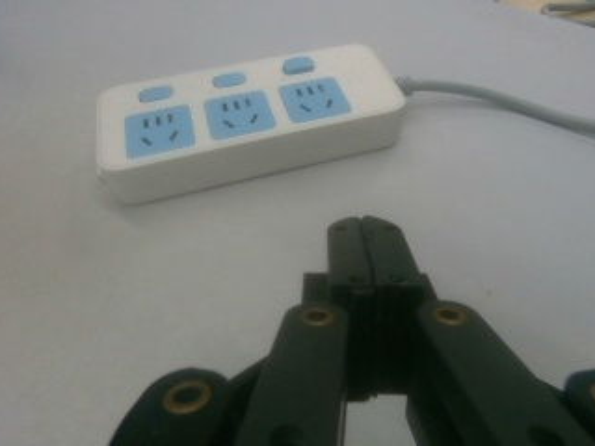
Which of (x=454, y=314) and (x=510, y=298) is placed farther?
(x=510, y=298)

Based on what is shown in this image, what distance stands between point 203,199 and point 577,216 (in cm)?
20.2

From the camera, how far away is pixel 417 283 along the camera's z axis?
0.269ft

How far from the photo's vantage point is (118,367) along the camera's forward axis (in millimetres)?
174

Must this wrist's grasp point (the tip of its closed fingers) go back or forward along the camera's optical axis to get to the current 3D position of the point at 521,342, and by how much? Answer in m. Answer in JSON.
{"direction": "forward", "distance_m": 0.057}

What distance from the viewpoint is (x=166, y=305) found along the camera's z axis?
190mm

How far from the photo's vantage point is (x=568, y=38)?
30.8 cm

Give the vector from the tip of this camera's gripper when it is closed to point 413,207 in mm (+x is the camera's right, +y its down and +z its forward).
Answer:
(46, -15, 103)

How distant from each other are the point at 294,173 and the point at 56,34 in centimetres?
24.6

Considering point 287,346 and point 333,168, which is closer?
point 287,346

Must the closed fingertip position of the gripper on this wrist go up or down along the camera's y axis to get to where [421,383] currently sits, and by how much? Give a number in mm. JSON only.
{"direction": "down", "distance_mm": 22}

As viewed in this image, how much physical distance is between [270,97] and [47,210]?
13.6cm

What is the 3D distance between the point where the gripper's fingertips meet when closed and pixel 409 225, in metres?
0.105

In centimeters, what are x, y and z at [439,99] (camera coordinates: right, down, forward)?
(9.7, -8.4, 26.8)

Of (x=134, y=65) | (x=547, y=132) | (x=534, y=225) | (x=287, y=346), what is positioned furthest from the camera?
(x=134, y=65)

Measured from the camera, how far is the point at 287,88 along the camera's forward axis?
232 millimetres

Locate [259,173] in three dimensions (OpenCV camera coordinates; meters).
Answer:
(-0.021, -0.027, 0.228)

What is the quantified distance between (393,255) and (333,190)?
13.5 centimetres

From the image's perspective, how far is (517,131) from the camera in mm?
247

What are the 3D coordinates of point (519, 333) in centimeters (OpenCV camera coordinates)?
(9.8, 4.9, 17.1)

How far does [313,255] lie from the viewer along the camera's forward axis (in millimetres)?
201

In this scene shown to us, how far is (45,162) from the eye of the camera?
249mm

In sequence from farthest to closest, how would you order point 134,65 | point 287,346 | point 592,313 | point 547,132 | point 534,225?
point 134,65, point 547,132, point 534,225, point 592,313, point 287,346

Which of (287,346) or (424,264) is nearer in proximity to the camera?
(287,346)

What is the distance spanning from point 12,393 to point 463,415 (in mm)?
187

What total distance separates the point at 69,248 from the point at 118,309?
48 mm

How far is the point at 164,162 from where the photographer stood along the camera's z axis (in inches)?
8.04
